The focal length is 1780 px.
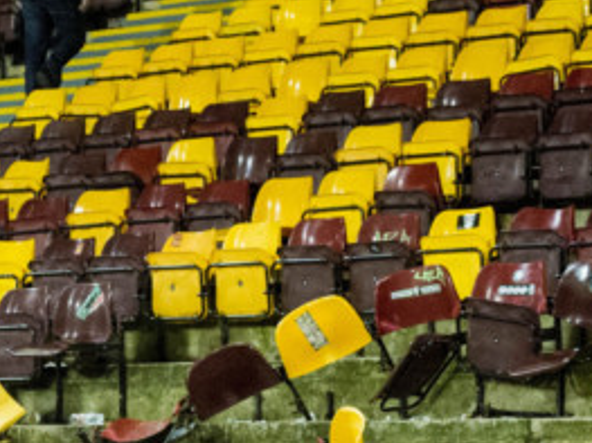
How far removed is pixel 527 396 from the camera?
26.0 feet

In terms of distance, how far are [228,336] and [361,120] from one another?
2.07 m

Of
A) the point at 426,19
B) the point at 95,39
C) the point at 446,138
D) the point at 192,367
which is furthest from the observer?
the point at 95,39

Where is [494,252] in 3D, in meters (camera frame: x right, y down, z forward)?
(0.93, 0.15, 8.56)

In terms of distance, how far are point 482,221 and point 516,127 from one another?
1.11 m

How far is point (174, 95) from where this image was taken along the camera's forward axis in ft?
38.4

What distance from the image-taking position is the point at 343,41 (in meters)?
11.7

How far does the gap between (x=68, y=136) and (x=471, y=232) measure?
11.9ft

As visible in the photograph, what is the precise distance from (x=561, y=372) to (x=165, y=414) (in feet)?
6.57

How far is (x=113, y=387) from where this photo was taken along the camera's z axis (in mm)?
8806

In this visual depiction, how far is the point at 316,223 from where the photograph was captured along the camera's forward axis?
29.6 feet

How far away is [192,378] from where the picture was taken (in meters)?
7.71

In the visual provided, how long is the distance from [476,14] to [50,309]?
4.16 m

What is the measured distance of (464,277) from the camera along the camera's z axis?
844cm

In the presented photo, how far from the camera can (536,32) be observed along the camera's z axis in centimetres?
1104

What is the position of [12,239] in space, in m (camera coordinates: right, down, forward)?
(-1.64, 0.10, 10.19)

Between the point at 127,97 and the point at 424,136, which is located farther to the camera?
the point at 127,97

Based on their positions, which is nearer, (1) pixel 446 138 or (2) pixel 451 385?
(2) pixel 451 385

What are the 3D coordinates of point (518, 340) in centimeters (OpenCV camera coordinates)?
(95, 51, 771)

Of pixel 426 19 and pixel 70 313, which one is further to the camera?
pixel 426 19

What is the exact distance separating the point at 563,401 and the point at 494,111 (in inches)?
103

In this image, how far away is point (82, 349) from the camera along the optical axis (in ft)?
28.6

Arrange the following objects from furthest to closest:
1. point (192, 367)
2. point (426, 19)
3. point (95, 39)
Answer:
point (95, 39)
point (426, 19)
point (192, 367)
